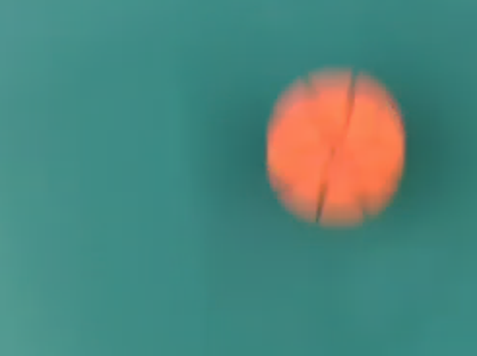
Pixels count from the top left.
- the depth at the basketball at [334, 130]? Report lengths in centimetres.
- 36.7 centimetres
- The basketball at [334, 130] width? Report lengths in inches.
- 2.3 inches
